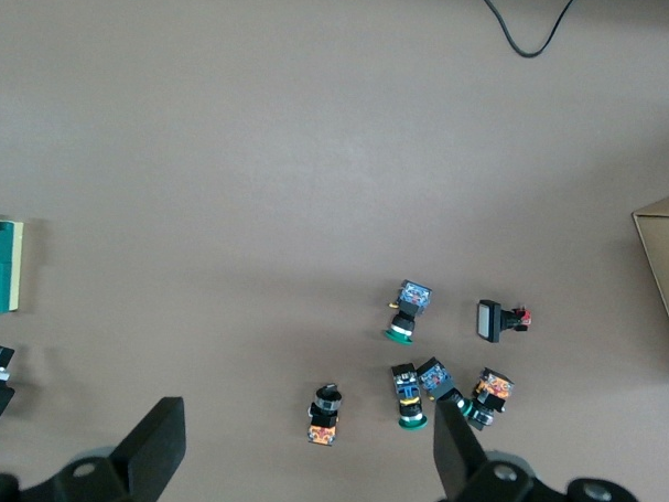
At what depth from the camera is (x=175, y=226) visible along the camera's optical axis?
0.565 metres

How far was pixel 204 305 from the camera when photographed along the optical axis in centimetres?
57.3

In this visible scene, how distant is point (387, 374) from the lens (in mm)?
573

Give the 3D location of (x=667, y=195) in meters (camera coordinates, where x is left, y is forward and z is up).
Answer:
(-0.431, 0.540, 0.071)

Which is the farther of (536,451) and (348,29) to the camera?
(536,451)

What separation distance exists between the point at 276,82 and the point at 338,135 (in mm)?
104

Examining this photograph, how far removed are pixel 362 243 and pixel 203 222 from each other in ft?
0.690

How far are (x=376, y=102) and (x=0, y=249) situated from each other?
0.515 meters

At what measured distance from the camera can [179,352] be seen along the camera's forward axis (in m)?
0.580

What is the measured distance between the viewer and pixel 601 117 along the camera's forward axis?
1.752 ft

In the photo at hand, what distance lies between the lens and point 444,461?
5.21 inches

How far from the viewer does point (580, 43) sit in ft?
1.728

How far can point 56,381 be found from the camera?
59.1 centimetres

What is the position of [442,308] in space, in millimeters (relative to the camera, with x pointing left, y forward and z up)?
(-143, 563, -76)

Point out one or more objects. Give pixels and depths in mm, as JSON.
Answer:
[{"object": "load switch", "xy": [4, 270], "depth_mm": 556}]

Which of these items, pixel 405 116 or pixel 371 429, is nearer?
pixel 405 116

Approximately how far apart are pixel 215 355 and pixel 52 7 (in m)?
0.493
